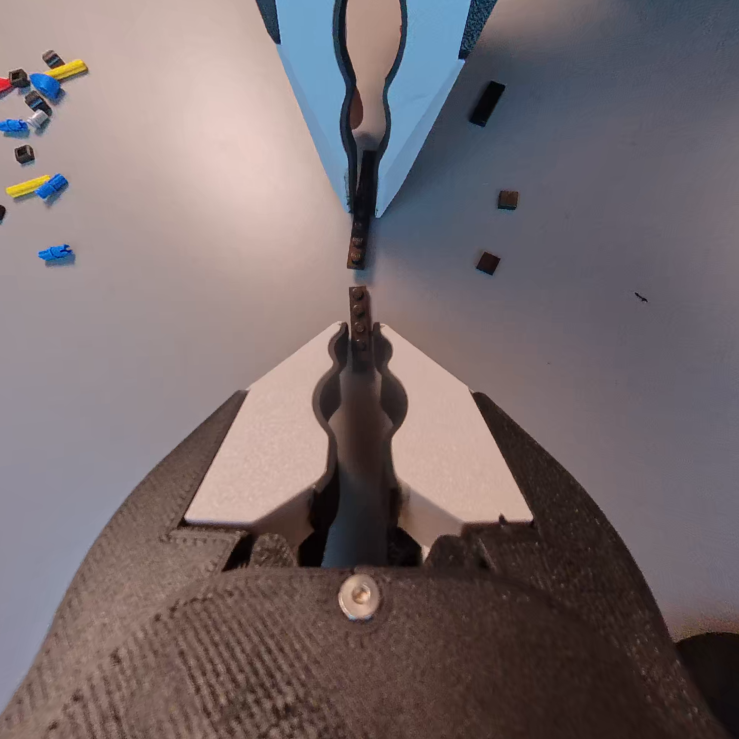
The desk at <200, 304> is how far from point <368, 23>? ~18.2 cm
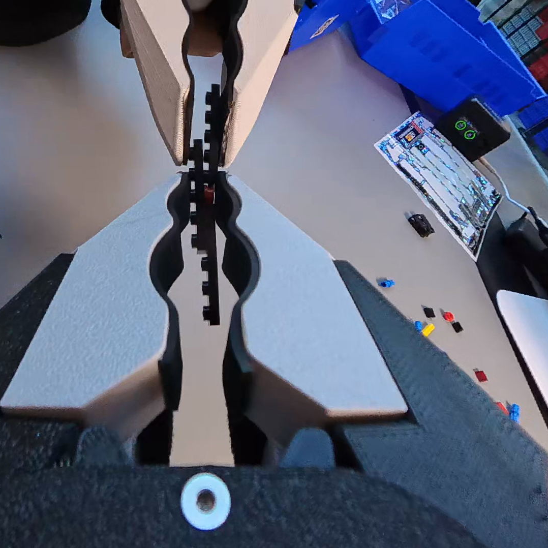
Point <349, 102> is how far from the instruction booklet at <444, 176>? ~15.0 cm
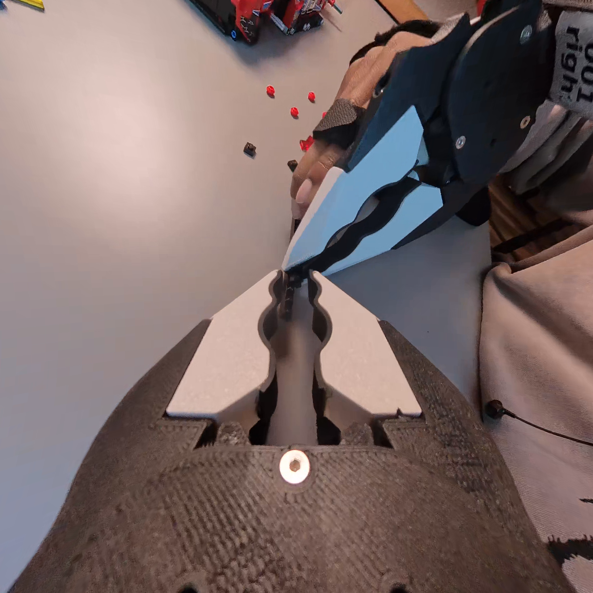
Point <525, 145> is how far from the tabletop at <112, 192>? ~35.7 cm
